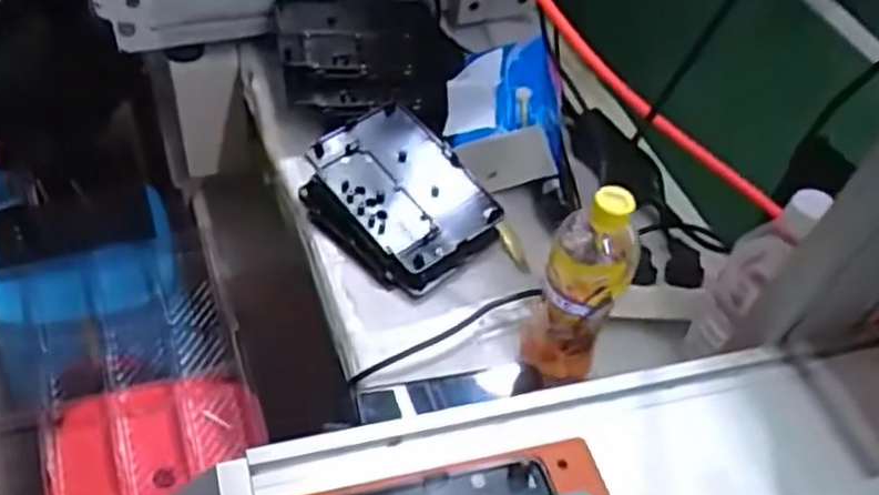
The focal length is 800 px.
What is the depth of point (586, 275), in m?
0.65
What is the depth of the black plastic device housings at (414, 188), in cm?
84.6
